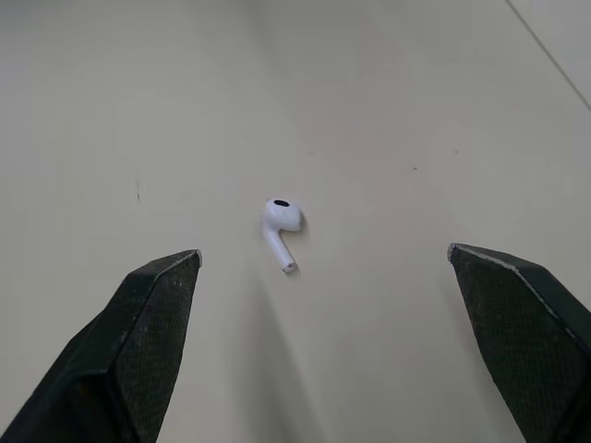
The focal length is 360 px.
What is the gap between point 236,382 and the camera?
13.2cm

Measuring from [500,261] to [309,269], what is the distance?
81mm

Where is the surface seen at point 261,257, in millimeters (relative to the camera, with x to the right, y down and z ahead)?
(-15, 14, 152)

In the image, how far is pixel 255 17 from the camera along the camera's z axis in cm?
20.4

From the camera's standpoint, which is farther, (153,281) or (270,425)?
(270,425)

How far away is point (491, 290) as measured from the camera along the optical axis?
0.08 m

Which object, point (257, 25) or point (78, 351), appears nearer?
point (78, 351)

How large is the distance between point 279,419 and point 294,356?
0.072 ft

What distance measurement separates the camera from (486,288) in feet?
0.28

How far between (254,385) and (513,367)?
90 millimetres

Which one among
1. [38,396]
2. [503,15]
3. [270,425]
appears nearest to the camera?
[38,396]

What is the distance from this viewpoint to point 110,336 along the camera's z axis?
0.06m

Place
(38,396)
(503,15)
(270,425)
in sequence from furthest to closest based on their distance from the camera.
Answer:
(503,15) → (270,425) → (38,396)

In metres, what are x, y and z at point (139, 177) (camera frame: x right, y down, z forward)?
(-0.075, -0.022, 0.171)

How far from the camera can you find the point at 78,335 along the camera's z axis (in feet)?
0.21

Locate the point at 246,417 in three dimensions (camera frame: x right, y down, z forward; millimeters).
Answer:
(-18, 69, 128)

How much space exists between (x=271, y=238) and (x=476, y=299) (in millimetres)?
84

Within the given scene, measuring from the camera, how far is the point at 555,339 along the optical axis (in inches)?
2.42

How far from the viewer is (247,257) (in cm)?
15.2

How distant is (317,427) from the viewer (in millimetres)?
126

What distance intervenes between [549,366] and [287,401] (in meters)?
0.09

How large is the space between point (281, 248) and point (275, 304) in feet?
0.07

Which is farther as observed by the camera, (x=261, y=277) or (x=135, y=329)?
(x=261, y=277)
